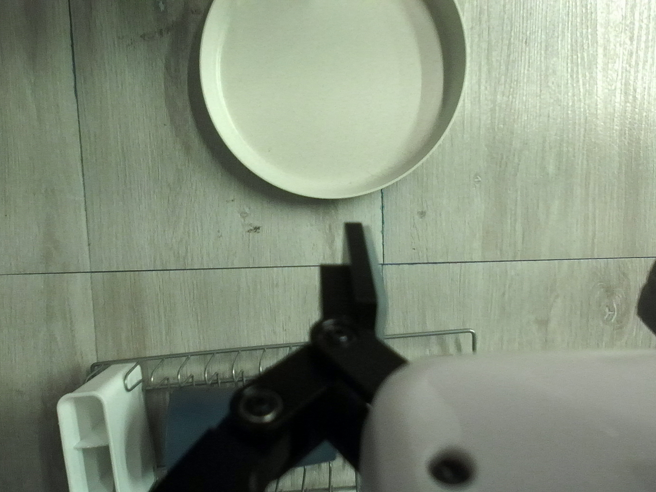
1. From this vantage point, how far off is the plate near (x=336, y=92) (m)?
Its depth is about 0.480 meters.
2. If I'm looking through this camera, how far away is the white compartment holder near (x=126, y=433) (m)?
Close to 0.462 meters.
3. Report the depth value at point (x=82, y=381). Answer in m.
The depth is 0.519 meters.
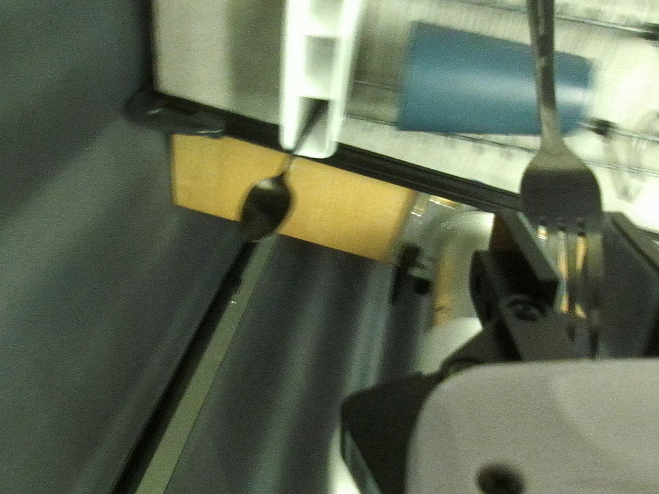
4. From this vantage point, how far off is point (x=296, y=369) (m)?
Its depth is about 0.683 meters.
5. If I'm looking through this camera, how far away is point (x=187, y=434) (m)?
Close to 0.637 meters.
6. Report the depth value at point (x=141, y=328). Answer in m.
The depth is 0.576 meters.
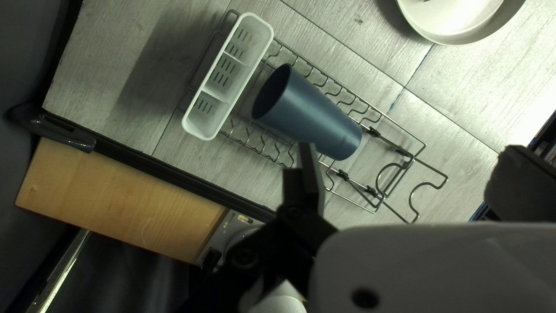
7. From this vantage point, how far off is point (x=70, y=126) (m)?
Its depth is about 0.435 meters.
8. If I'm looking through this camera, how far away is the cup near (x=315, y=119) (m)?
Close to 0.407 meters.
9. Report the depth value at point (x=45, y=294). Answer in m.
The depth is 0.436 meters.
